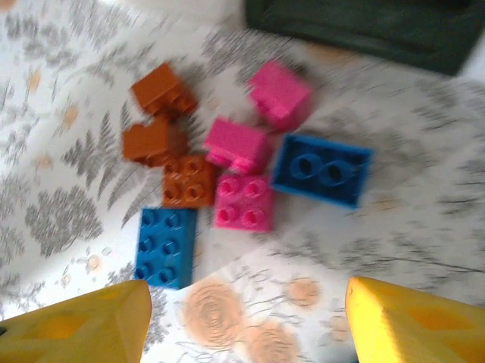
Q: Would a hand coming straight in from the right edge of the frame pass the orange lego located at x=159, y=92's horizontal position before reaching the pink lego located at x=280, y=94's?
A: no
Q: Turn the image a quarter turn anticlockwise: which of the orange lego located at x=159, y=92 or the blue brick located at x=315, y=168 is then nearer the right-hand edge?
A: the blue brick
Q: With y measured downward from the top of the image, whose center has the higher y number, the orange lego located at x=159, y=92 or the blue brick located at x=315, y=168?
A: the blue brick
Q: Does the orange lego located at x=159, y=92 come before or after the image centre in a left-to-right scan?
A: before
